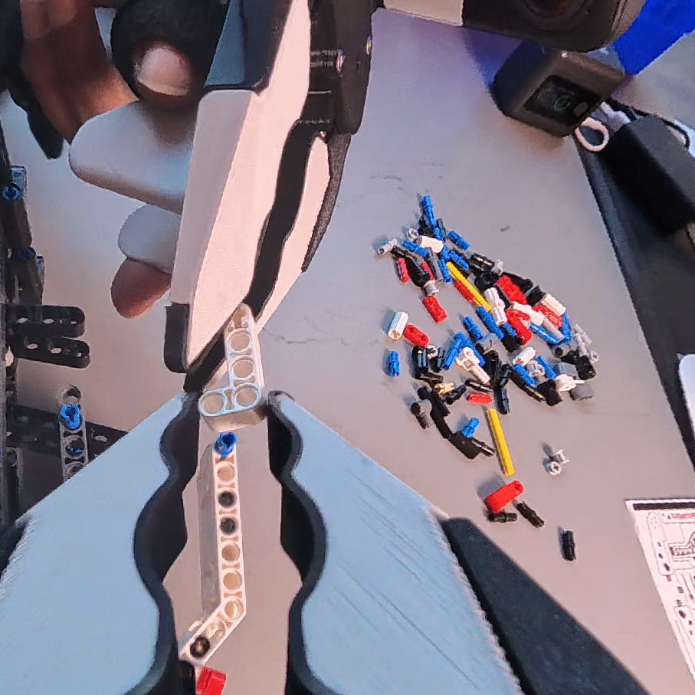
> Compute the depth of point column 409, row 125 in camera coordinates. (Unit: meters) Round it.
0.49 m
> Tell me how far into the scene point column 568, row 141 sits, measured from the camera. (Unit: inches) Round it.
24 in
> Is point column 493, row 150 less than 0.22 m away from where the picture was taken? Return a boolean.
False
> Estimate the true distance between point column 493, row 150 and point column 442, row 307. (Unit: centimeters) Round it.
19 cm
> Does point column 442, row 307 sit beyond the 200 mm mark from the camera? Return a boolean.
True
